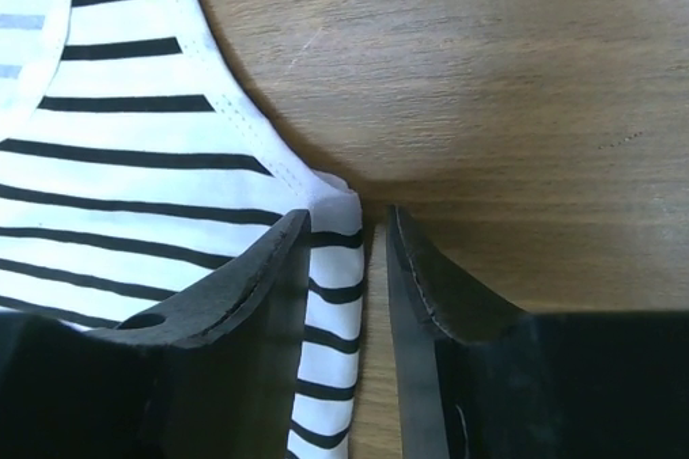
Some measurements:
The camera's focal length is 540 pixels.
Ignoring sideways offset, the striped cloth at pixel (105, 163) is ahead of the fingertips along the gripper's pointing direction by 35 millimetres.
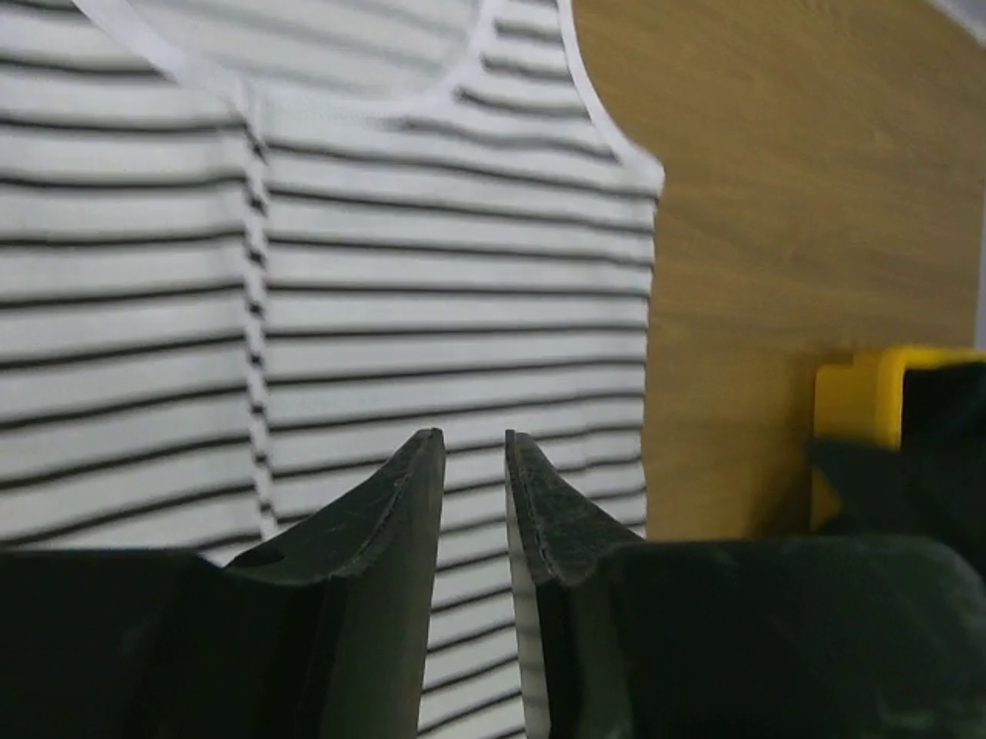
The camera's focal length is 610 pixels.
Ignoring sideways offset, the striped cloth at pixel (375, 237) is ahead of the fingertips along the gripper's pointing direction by 124 millimetres.
